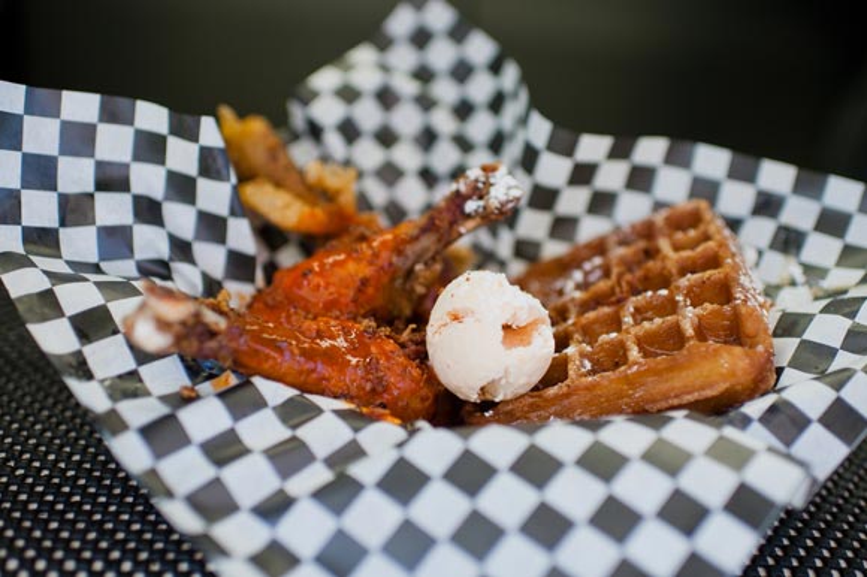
What distance separates the waffle at (x=648, y=323) from the camera?
=> 416 millimetres.
I need the depth offset of the surface at (x=447, y=62) relative to the surface at (x=280, y=355), please.
=> 194 millimetres.
Give me the depth of the surface at (x=208, y=241).
=> 456 millimetres.
Depth to the surface at (x=712, y=404), please.
=> 379 millimetres.
what's the real distance the waffle at (x=648, y=323) to the surface at (x=712, y=404)
=> 45 millimetres.
